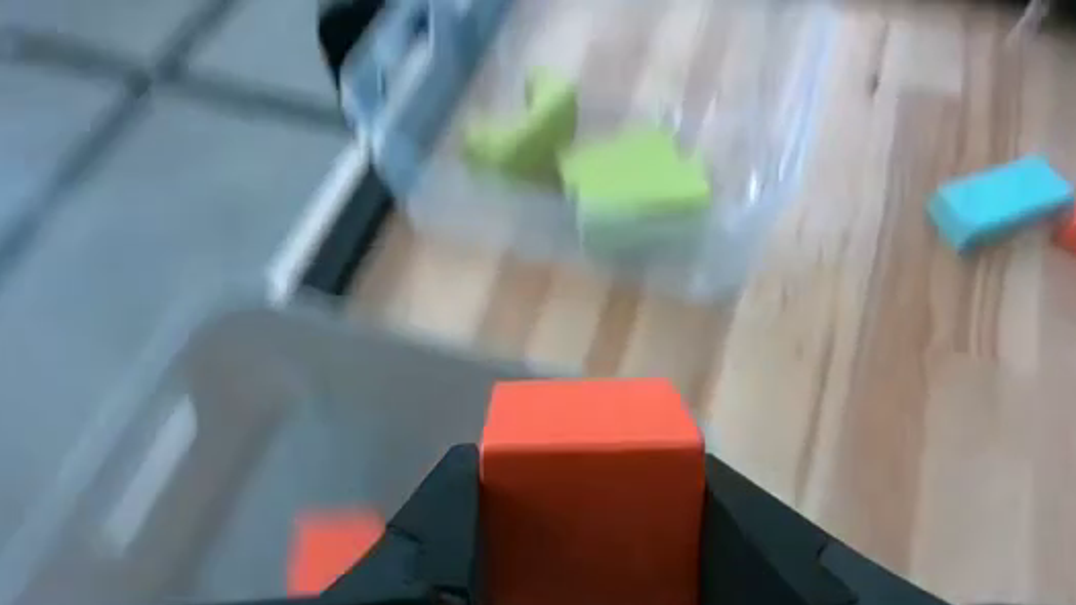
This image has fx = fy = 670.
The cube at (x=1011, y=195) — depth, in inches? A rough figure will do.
Around 13 inches.
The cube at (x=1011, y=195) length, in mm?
It's 63 millimetres long.
